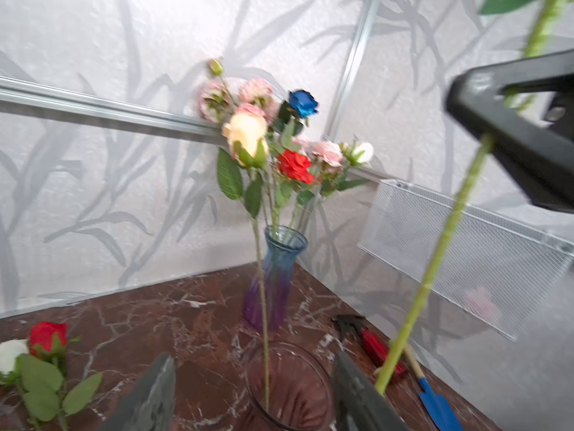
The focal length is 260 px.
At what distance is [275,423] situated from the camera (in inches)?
9.16

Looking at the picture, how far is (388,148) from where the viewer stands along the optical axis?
79.6 cm

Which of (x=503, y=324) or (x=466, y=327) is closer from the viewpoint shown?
(x=503, y=324)

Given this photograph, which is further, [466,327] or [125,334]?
[466,327]

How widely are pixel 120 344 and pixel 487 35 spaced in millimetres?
984

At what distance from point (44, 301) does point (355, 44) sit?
3.337 feet

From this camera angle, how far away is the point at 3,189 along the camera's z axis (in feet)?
1.268

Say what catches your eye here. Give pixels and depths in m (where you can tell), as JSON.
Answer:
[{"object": "peach rose", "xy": [246, 134], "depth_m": 0.278}, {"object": "blue glass vase", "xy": [278, 268]}]

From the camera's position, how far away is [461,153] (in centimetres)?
68.4

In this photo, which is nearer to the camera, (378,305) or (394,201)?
(394,201)

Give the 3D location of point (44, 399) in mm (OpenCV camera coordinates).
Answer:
(-345, 245, 324)

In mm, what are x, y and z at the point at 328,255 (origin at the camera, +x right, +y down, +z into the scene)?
(138, 131, 943)

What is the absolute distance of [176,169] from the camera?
0.596 metres

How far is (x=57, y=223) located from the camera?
18.10 inches

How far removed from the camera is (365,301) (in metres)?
0.859

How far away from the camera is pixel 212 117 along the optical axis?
0.576 meters

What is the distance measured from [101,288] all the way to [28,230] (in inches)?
7.85

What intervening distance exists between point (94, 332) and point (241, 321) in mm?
310
